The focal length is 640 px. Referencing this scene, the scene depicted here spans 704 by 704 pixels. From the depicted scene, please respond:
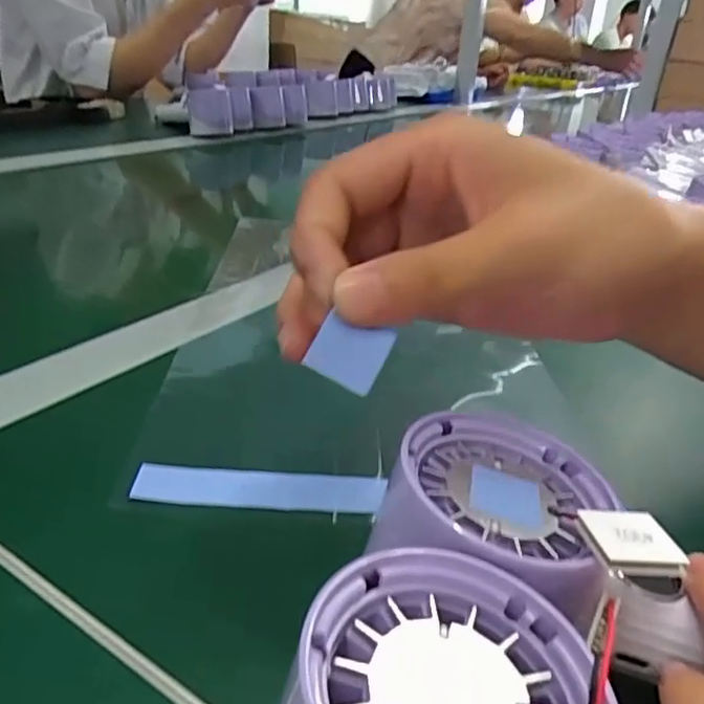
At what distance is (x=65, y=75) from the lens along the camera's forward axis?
40.55 inches

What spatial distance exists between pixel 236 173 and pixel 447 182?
91.3 cm

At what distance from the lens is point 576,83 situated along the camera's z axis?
2362mm

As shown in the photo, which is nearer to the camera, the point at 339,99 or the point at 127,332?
the point at 127,332

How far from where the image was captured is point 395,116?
1318mm

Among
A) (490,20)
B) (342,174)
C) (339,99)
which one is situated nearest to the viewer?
(342,174)

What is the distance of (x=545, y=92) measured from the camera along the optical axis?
2.251 m

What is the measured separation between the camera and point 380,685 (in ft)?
0.408

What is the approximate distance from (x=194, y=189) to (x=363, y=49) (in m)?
1.207

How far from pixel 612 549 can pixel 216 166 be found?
3.183 ft

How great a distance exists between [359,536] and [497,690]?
0.116m

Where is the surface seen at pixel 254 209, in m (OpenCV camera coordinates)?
(-0.179, -0.262, 1.166)

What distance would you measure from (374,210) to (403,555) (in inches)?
4.01

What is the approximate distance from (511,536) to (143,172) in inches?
38.80

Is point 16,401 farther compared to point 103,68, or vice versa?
point 103,68

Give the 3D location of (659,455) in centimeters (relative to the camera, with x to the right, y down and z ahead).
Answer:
(16.0, 5.4, 33.2)

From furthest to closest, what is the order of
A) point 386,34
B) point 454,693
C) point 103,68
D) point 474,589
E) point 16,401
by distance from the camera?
point 386,34
point 103,68
point 16,401
point 474,589
point 454,693

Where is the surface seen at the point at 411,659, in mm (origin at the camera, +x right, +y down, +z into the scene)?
(12, 63, 130)

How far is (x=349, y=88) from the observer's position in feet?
4.073

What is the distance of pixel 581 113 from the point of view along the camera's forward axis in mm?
2391

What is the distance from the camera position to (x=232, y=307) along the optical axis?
413 millimetres

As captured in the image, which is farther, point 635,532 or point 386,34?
point 386,34

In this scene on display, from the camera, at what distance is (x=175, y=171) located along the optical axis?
1028 millimetres
